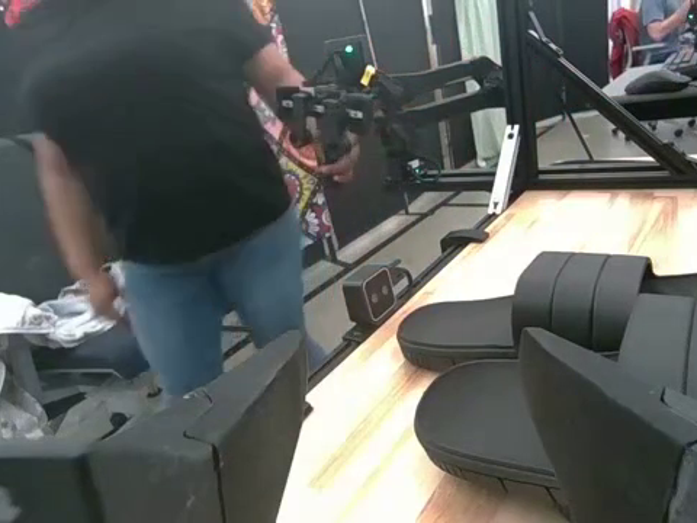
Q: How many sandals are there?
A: There are two sandals.
Q: What distance separates the slides located at (558, 313) from the camera in cm?
A: approximately 29.1cm
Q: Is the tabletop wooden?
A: Yes, it looks like light wood.
Q: Could you work out the distance between point (7, 493) and the slides located at (558, 313) in cm?
A: approximately 29.9cm
Q: How far is point (7, 493) from me, looking through this camera in cm?
A: approximately 3.9cm
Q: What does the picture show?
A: A robot workspace with a pair of black slide sandals on a wooden surface, dark gripper jaws in front, and a person in a black shirt and jeans standing beside it.
